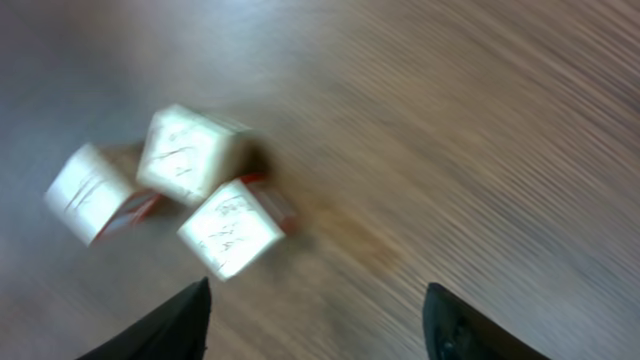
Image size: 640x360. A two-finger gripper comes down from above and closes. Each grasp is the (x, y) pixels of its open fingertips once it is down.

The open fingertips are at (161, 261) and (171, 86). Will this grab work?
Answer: No

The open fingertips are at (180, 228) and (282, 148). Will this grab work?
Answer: Yes

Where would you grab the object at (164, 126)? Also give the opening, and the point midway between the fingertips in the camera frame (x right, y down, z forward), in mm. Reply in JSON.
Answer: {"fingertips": [[179, 225], [283, 145]], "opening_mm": 66, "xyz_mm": [-41, 4, 149]}

